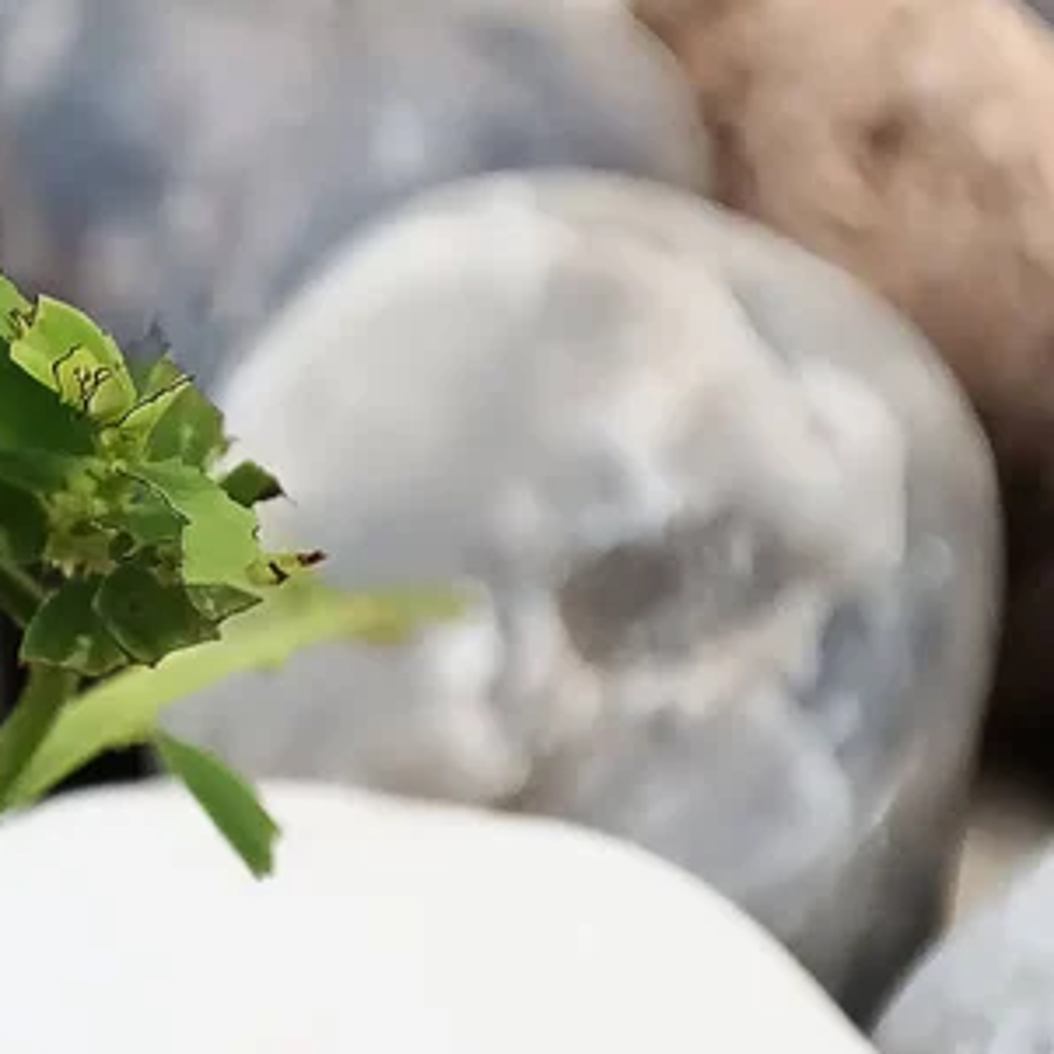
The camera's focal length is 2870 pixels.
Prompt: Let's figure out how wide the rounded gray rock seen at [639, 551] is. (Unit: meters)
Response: Approximately 0.044 m.

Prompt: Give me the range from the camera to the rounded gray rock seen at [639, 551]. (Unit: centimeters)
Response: Approximately 18.7 cm.

